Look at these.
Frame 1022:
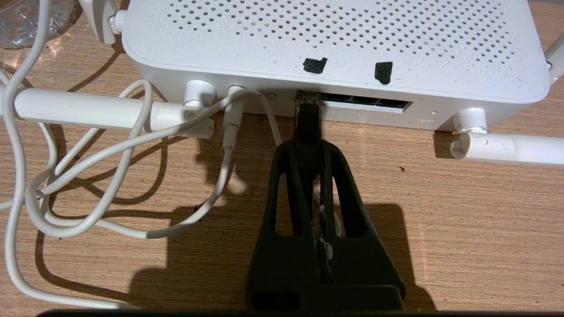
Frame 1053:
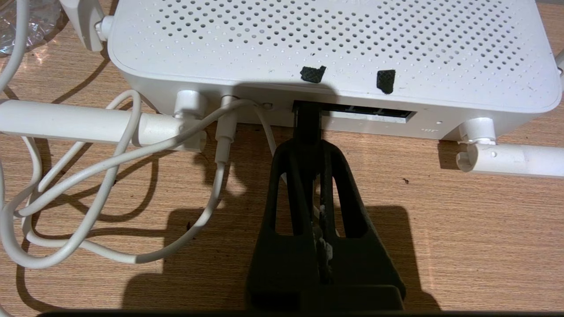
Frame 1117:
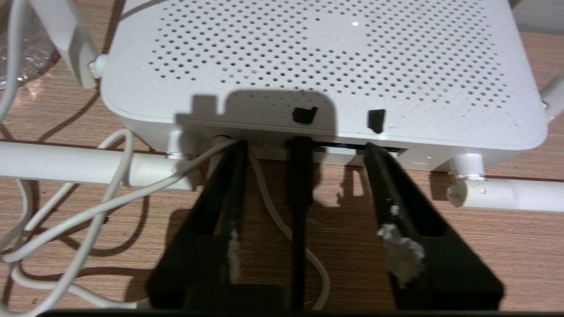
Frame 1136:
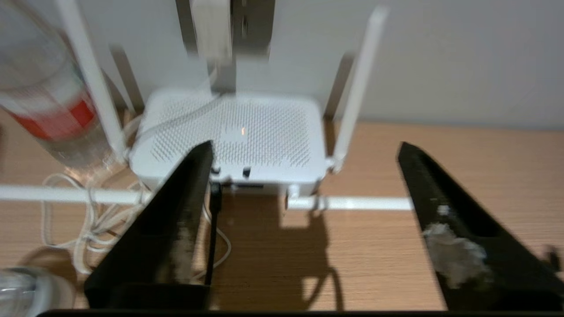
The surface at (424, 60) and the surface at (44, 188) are 49.3 cm apart.
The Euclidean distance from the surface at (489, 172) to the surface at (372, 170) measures 18.0 cm.
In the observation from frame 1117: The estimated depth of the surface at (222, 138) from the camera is 12.3 cm.
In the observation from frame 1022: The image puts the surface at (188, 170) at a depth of 14.1 cm.
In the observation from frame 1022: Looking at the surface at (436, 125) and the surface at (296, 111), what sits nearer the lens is the surface at (296, 111).
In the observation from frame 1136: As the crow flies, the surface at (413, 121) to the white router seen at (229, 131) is 29.5 cm.
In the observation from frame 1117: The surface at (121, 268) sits 12.4 cm from the camera.
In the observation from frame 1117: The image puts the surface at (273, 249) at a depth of 13.3 cm.
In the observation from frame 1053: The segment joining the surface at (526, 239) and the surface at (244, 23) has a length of 16.8 cm.
